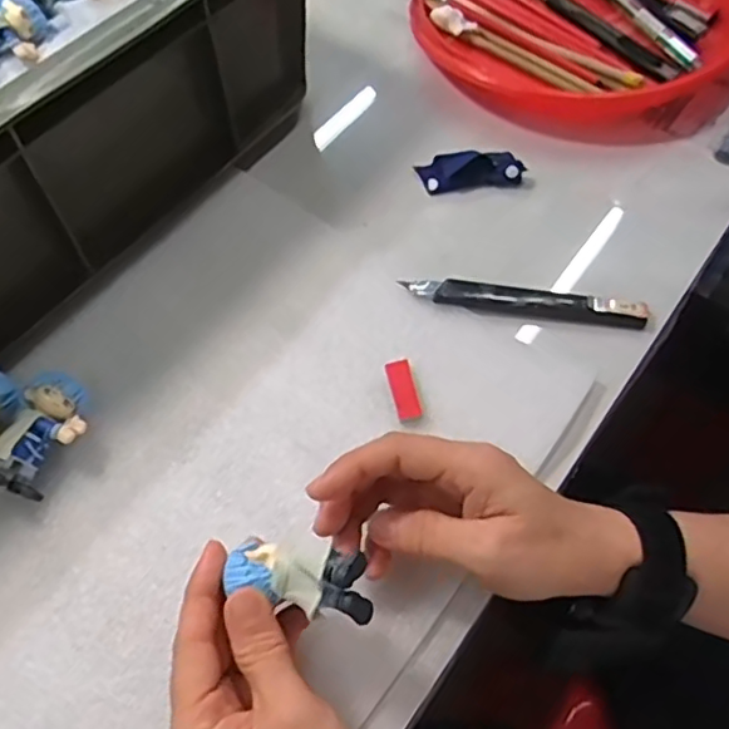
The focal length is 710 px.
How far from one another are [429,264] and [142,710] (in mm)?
278

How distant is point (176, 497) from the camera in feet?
1.18

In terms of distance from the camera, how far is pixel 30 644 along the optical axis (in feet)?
1.07

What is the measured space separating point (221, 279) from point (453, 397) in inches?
6.17

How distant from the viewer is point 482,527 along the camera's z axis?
0.29m

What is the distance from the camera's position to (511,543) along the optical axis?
0.933ft

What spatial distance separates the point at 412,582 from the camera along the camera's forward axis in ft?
1.09

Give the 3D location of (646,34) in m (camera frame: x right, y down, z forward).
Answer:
(0.203, -0.237, 0.512)

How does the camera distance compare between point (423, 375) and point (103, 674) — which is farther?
point (423, 375)

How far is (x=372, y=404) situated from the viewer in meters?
0.38

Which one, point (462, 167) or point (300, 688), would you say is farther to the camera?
point (462, 167)

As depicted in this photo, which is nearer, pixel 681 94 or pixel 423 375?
pixel 423 375

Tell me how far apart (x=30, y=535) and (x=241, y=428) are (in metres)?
0.11

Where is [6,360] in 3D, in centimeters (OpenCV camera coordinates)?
(-19.1, -0.2, 39.4)

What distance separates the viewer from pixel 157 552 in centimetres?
34.7

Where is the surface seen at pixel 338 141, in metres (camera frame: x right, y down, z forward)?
(-0.019, -0.162, 0.529)

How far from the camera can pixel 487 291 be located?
41.3 cm

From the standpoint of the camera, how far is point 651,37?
0.51 m

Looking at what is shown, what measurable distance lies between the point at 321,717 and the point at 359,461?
97 millimetres

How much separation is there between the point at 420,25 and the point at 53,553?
0.42 m

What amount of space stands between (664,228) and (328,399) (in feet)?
0.77

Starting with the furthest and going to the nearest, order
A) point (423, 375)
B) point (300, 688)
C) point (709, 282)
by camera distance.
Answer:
point (709, 282) → point (423, 375) → point (300, 688)

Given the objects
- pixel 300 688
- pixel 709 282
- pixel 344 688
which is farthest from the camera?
pixel 709 282
